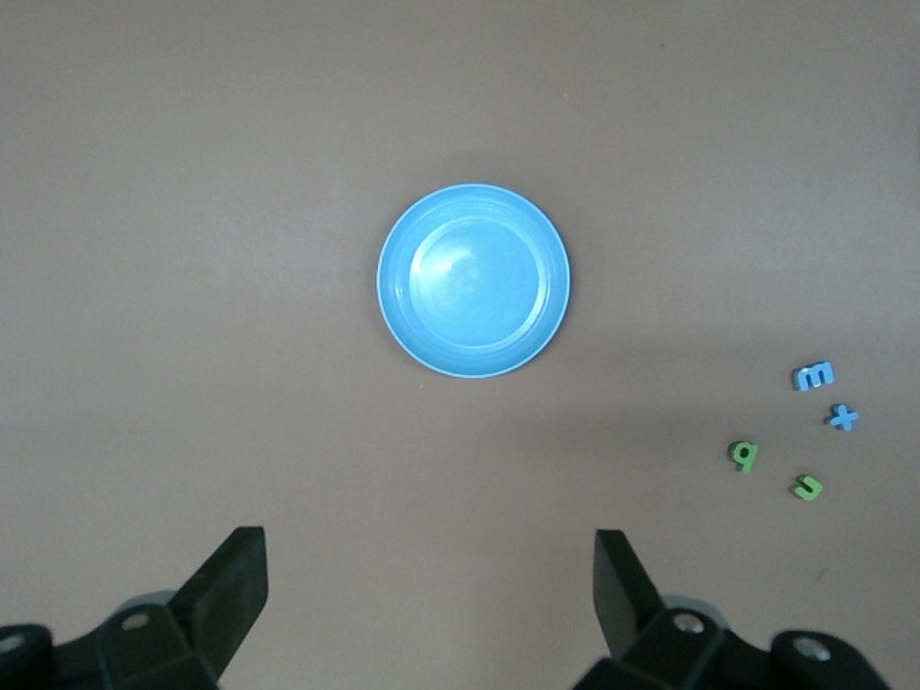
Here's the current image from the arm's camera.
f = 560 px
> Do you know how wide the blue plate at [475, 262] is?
Just about 197 millimetres.
